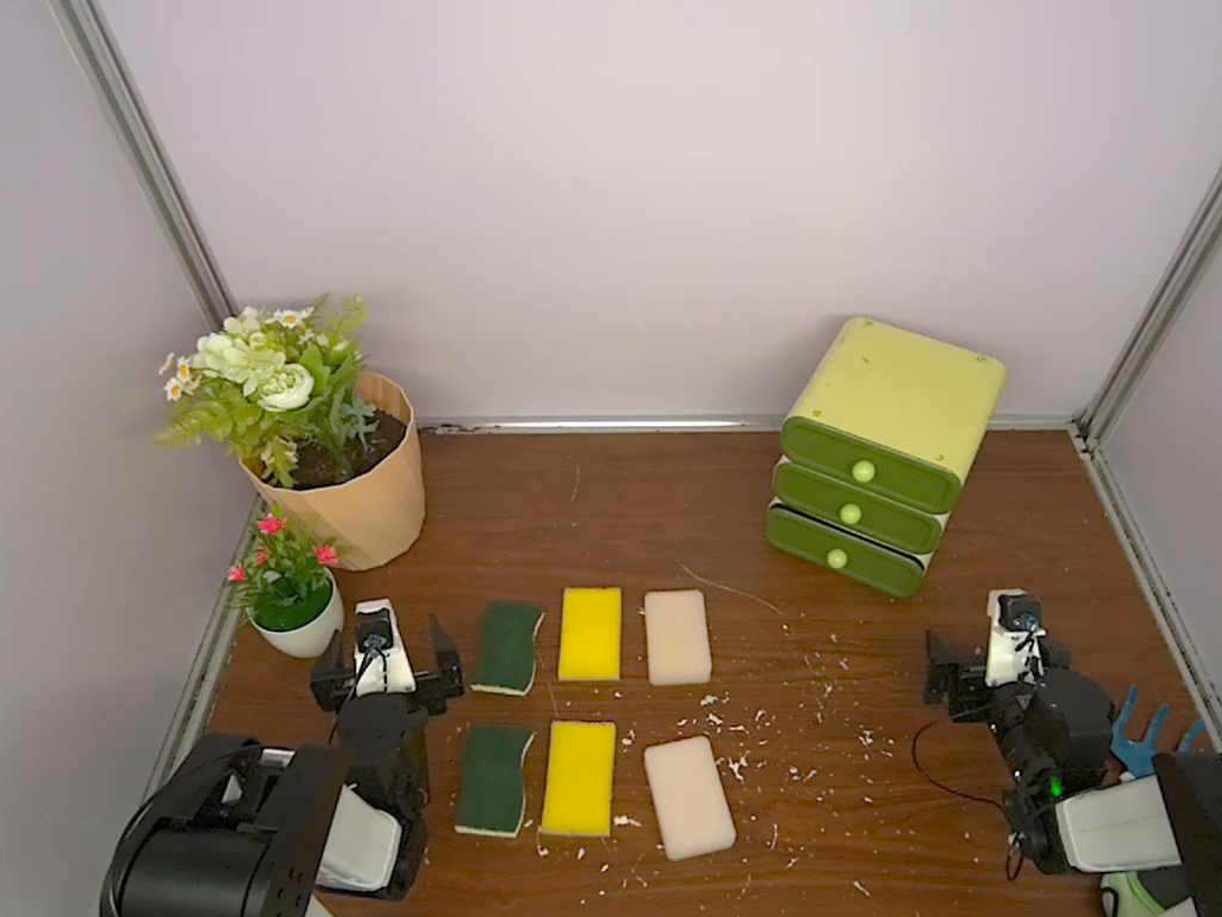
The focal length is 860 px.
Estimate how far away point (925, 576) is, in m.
1.027
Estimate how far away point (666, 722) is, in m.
0.951
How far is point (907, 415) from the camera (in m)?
0.959
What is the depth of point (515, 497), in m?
1.157
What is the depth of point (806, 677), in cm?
98.1
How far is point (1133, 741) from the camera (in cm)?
92.1
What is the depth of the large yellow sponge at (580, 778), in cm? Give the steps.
Real size ~ 11.5 cm
Edge pixels: (580, 721), (580, 835)
Size in the image = 835 - 721 = 114 px
Depth = focal length * real size / size in the image = 860 * 11.5 / 114 = 86.8 cm
